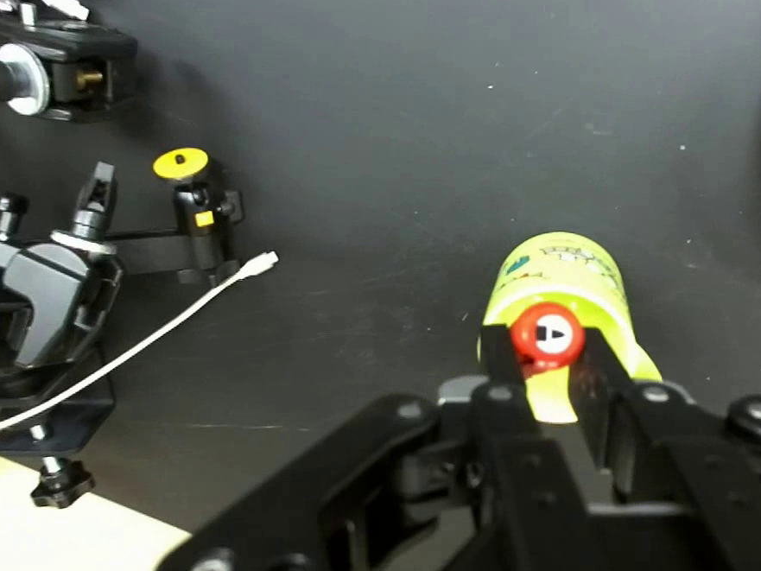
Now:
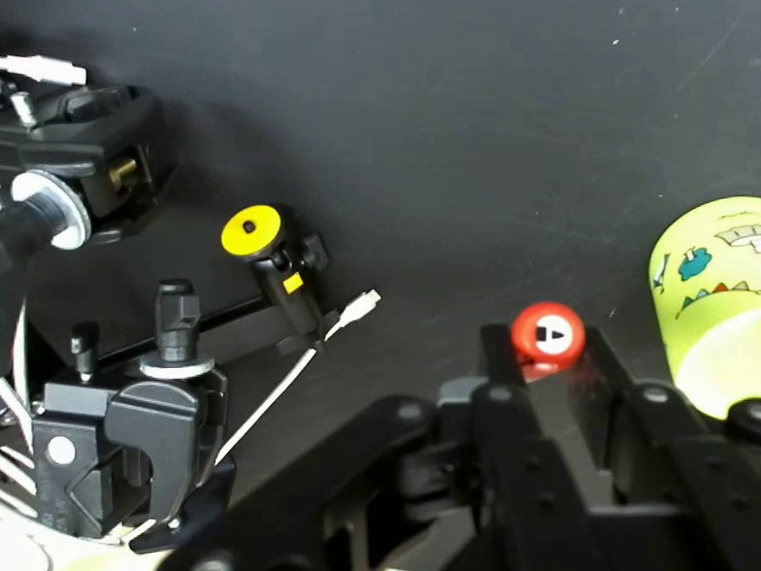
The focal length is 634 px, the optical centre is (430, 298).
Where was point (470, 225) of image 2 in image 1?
[362, 211]
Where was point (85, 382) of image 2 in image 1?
[1, 240]
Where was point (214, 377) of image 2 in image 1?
[111, 267]
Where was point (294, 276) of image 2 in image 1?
[208, 213]
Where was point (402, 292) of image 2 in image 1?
[297, 260]
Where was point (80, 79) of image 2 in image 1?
[82, 16]
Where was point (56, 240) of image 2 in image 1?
[15, 102]
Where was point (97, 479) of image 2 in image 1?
out of view
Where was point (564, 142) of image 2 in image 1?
[444, 157]
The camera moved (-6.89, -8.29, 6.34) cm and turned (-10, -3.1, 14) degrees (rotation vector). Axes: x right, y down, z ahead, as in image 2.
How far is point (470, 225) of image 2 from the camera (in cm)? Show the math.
Same point in image 1: (362, 211)
Lens distortion: small
With the camera's turn undone = (362, 211) rotated by (10, 3.1, -14) degrees = (361, 112)
Disparity in y = 112 - 225 = -113 px
Pixels from centre = 112 - 298 = -186 px
Depth = (focal length · move down - pixels from centre · move ahead) / disparity = (634 · (-8.29) - (-186) · 6.34) / (-113) = (-5255.86 - (-1179.24)) / (-113) = -4076.62 / (-113) = 36.1 cm
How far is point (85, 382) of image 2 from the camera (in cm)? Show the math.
Same point in image 1: (1, 240)
Lens distortion: small
With the camera's turn undone = (1, 240) rotated by (10, 3.1, -14) degrees = (28, 232)
Disparity in y = 232 - 382 = -150 px
Pixels from centre = 232 - 298 = -66 px
Depth = (focal length · move down - pixels from centre · move ahead) / disparity = (634 · (-8.29) - (-66) · 6.34) / (-150) = (-5255.86 - (-418.44)) / (-150) = -4837.42 / (-150) = 32.2 cm
